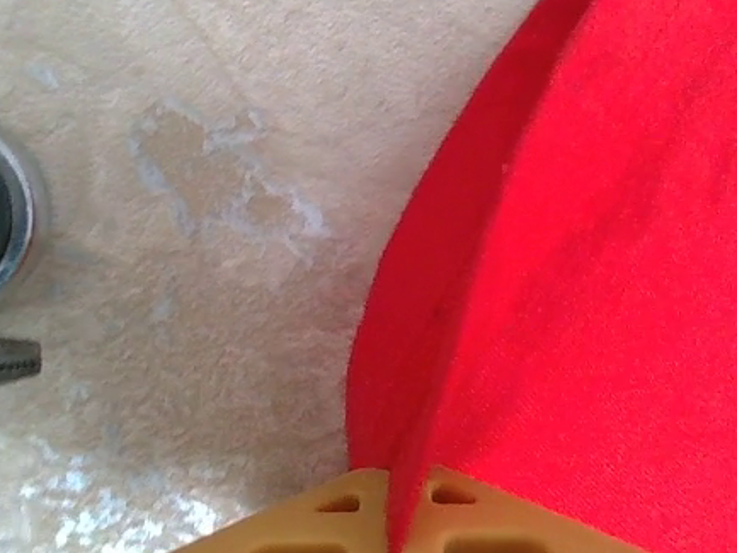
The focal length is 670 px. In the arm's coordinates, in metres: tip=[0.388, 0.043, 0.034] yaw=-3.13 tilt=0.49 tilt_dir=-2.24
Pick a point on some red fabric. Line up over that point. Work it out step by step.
Red fabric: at (652, 308)
Going straight down, the gripper lands at: (370, 466)
Offset right in the picture: about 0.051 m
Offset up in the picture: about 0.022 m
Picture right, in the arm's axes = (cos(yaw), sin(yaw)) = (cos(-3.13), sin(-3.13)) = (-1.000, -0.012)
Picture up, in the arm's axes = (-sin(yaw), cos(yaw)) = (0.012, -1.000)
Move = offset right * picture right + offset up * picture up = 0.051 * (-1.000, -0.012) + 0.022 * (0.012, -1.000) = (-0.051, -0.023) m
Goal = tip + move = (0.388, 0.043) + (-0.051, -0.023) = (0.337, 0.020) m
Distance to move = sqrt((-0.051)^2 + (-0.023)^2) = 0.056 m
Lined up before moving (within 0.02 m)? 0.056 >= 0.02, so no
